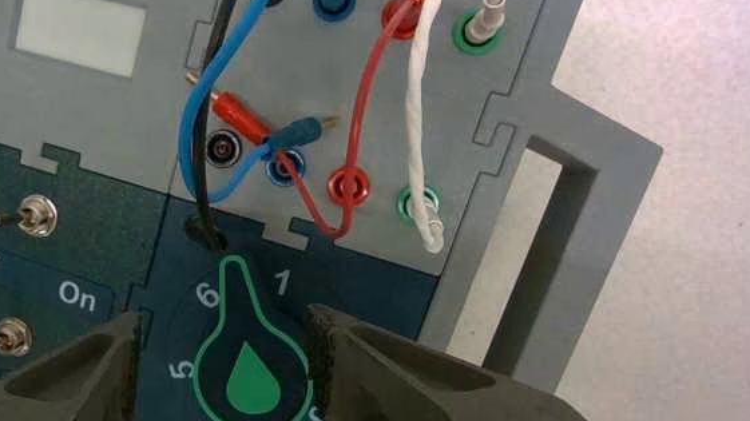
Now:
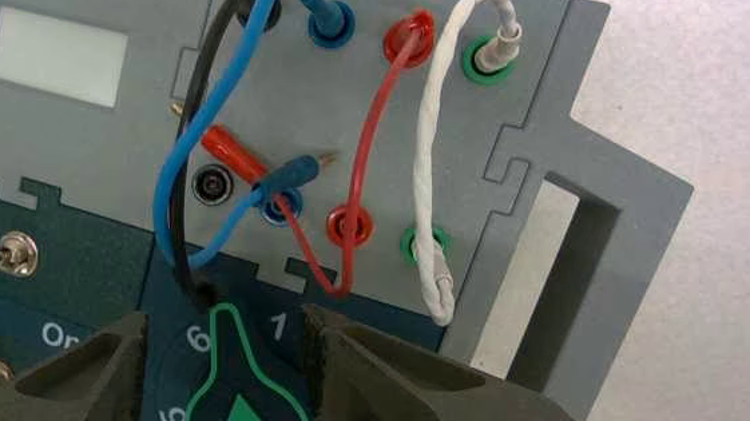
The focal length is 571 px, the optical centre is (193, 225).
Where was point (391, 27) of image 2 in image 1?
[388, 2]
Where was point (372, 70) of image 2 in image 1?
[370, 40]
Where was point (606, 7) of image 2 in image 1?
out of view
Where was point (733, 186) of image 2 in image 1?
[708, 163]
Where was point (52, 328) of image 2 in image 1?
[69, 286]
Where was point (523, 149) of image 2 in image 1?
[509, 114]
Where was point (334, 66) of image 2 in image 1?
[336, 38]
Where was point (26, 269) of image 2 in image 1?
[45, 229]
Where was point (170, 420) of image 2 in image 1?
[179, 373]
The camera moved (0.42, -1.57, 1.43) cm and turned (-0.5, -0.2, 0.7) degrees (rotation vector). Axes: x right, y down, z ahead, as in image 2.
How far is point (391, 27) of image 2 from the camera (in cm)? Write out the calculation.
Same point in image 1: (388, 2)
Lens distortion: small
Corrected for the turn = (388, 2) rotated by (0.5, 0.2, -0.7) degrees = (388, -6)
Parallax in y = -6 - 27 = -33 px
Pixels from centre = -6 - 225 = -231 px
Depth = (focal length * move down - pixels from centre * move ahead) / parallax = (571 * (-1.57) - (-231) * 1.43) / (-33) = (-896.47 - (-330.33)) / (-33) = -566.14 / (-33) = 17.2 cm
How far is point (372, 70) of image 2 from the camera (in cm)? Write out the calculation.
Same point in image 1: (370, 40)
Lens distortion: small
Corrected for the turn = (370, 40) rotated by (0.5, 0.2, -0.7) degrees = (370, 32)
Parallax in y = 32 - 70 = -38 px
Pixels from centre = 32 - 225 = -193 px
Depth = (focal length * move down - pixels from centre * move ahead) / parallax = (571 * (-1.57) - (-193) * 1.43) / (-38) = (-896.47 - (-275.99)) / (-38) = -620.48 / (-38) = 16.3 cm
